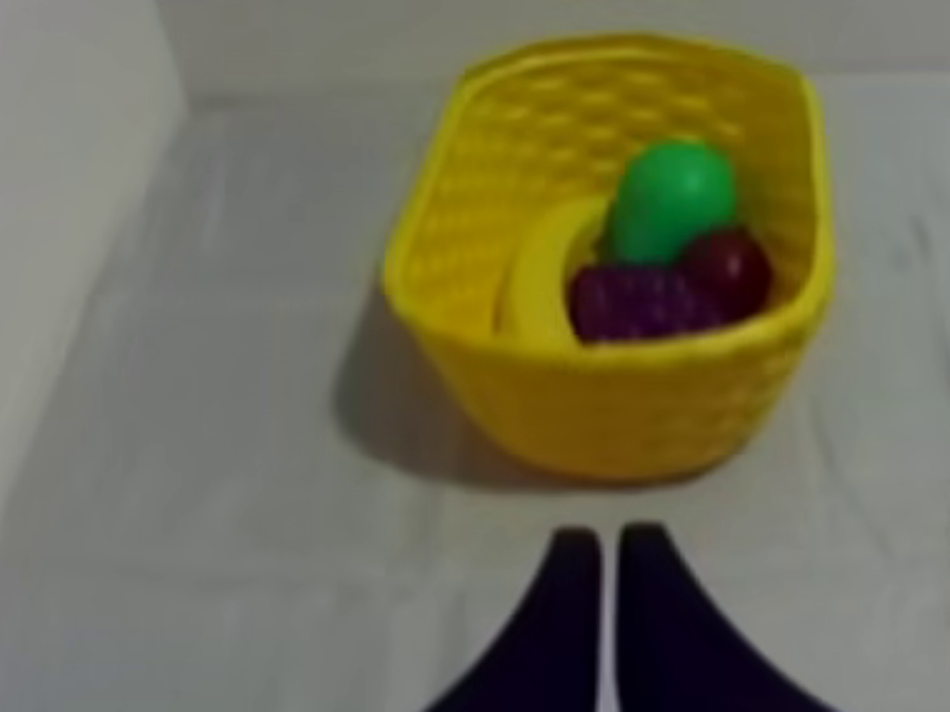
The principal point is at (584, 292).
Please state where the banana is relative to the camera as three numbers (x, y, z) in m, using axes x right, y down, z forward. -0.020, -0.010, 0.510
position of the pear wrt camera, x right, y down, z forward, units m? 0.045, -0.048, 0.493
Where in 3D space is the grapes, relative to the camera? Use the camera axes x right, y down, z forward and give the answer in m. 0.027, 0.004, 0.458
